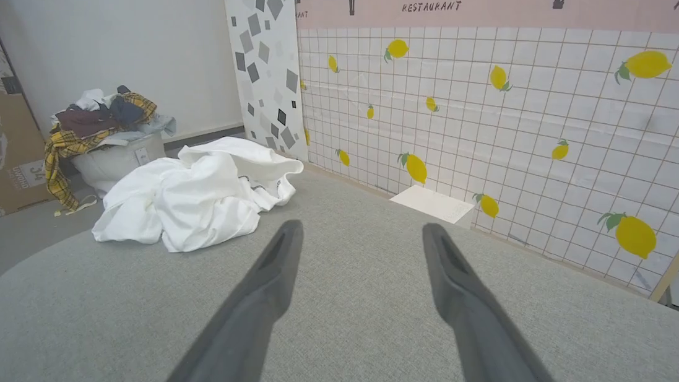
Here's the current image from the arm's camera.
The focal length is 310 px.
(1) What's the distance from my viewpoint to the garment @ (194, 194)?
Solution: 37.9 centimetres.
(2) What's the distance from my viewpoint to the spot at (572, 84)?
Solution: 65.3 centimetres.
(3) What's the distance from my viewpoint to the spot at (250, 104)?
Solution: 161.8 centimetres.
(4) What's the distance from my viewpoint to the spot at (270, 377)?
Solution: 23.4 centimetres.
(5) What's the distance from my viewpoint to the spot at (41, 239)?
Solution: 117.0 centimetres.
